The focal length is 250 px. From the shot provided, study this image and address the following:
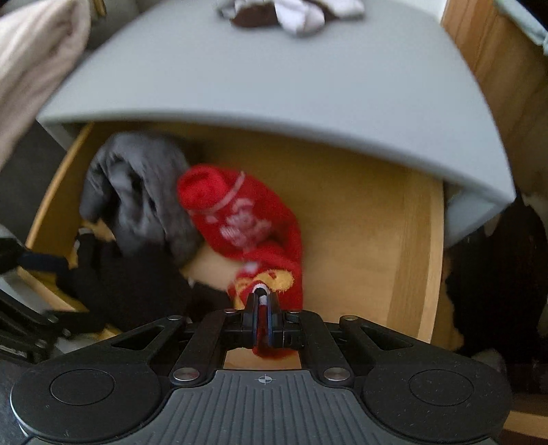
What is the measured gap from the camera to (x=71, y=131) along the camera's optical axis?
0.21 m

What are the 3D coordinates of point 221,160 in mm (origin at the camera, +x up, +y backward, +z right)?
(88, -250, -46)

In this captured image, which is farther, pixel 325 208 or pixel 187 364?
pixel 325 208

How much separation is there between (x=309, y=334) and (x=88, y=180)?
0.24 meters

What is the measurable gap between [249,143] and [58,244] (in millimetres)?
235

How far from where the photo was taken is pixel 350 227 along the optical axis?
218 millimetres

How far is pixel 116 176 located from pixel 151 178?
0.04 meters

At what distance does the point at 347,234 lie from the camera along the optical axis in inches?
8.53

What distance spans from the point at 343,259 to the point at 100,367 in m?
0.19

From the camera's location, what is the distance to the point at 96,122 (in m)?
0.21

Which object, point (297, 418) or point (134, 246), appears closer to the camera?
point (297, 418)

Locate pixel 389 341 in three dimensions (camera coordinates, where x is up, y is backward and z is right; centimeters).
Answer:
(-3.1, -7.4, 4.0)

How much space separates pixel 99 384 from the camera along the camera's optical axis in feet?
0.15

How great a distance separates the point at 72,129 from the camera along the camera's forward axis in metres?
0.21

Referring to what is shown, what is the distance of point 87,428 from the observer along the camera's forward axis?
3.4 centimetres

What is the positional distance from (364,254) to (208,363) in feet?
0.59

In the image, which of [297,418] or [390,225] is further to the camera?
[390,225]

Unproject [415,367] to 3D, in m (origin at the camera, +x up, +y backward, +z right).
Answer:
(-0.032, -0.055, 0.039)

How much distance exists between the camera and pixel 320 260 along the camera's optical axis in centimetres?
21.1

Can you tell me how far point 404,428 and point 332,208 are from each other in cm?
20.1

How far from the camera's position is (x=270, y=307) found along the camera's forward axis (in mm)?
108
